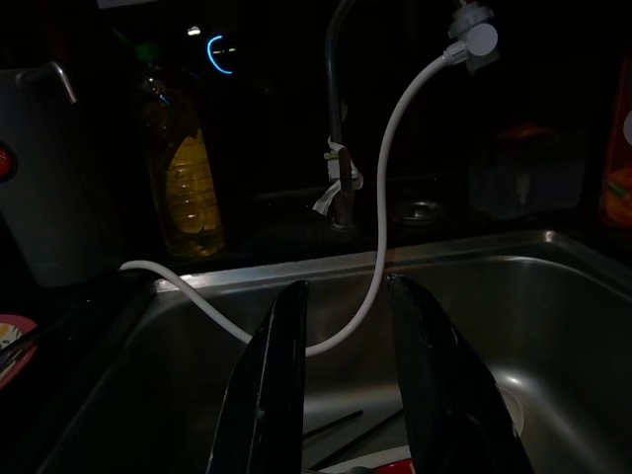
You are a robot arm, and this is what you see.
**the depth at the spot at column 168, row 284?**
Around 49.4cm.

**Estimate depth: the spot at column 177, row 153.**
About 48.8cm from the camera.

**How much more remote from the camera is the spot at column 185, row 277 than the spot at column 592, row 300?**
The spot at column 185, row 277 sits 8.1cm further back.

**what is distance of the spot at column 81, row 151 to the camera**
I'd estimate 44.6cm.

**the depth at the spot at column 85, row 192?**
The camera is 45.4cm from the spot at column 85, row 192.

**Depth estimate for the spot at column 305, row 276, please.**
49.5cm from the camera.

